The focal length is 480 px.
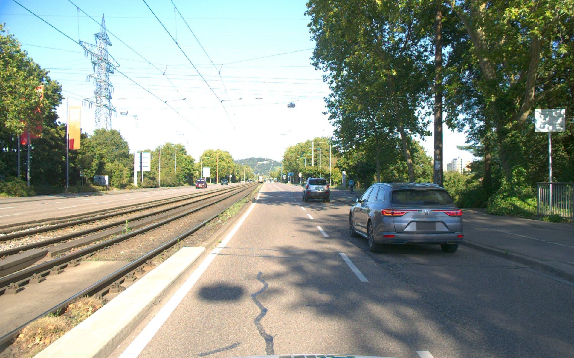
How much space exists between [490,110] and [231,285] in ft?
62.5

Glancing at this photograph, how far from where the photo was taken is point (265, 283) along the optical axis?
719 centimetres

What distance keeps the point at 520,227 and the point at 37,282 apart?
41.9ft

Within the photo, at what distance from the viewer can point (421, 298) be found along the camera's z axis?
21.0ft

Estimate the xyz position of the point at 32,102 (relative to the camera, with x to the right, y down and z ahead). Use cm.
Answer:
(-1797, -488, 3345)

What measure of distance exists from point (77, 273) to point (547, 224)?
12.9 meters

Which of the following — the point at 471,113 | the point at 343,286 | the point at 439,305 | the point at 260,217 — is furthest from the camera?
the point at 471,113

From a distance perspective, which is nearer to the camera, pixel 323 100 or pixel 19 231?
pixel 19 231

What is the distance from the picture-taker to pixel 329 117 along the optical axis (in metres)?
40.5

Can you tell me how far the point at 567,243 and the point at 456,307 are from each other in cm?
635

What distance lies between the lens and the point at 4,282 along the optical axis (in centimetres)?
814

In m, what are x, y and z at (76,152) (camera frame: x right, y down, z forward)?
(-28.42, -2.92, 63.65)

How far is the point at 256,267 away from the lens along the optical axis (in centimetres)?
851

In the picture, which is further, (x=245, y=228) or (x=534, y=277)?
(x=245, y=228)

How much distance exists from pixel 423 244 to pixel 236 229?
7.59 meters

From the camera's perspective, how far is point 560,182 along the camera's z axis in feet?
60.2

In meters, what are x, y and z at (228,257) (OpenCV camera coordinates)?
(-1.23, 1.52, 9.45)

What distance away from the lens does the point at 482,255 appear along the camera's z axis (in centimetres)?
1010

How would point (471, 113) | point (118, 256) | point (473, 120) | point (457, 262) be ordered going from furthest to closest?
point (471, 113) > point (473, 120) > point (118, 256) > point (457, 262)

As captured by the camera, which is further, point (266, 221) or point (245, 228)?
point (266, 221)

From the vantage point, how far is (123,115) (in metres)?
42.5

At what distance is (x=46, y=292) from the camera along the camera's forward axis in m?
7.35

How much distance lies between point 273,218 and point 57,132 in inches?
1760
